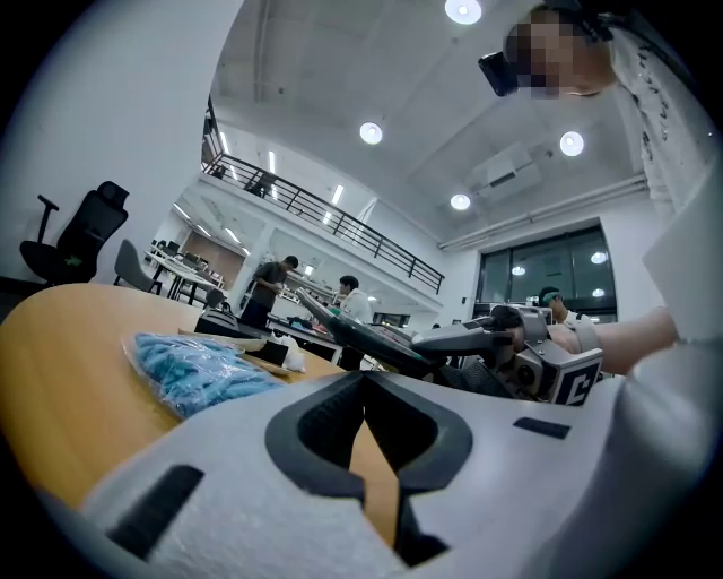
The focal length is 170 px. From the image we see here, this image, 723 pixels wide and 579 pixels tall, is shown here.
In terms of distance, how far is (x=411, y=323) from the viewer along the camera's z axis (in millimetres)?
5512

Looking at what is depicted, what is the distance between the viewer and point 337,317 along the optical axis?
137mm

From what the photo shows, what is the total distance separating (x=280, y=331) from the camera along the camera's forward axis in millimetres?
1676
